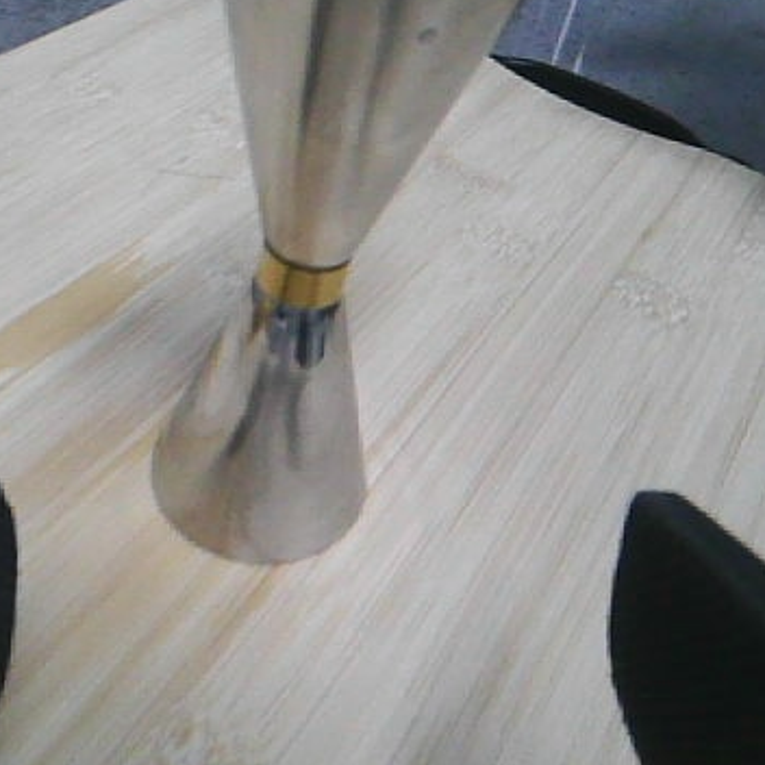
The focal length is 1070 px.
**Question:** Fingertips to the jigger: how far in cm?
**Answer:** 5.3 centimeters.

